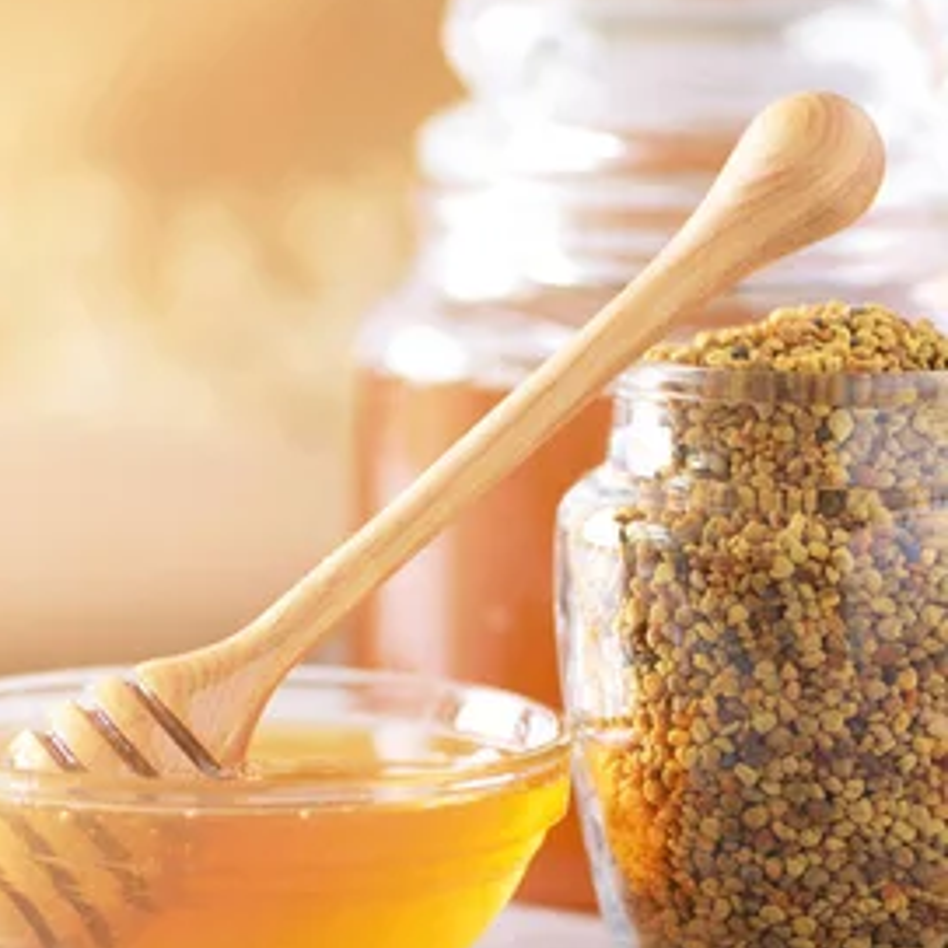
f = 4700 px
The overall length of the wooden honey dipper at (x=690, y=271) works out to 15.4 cm.
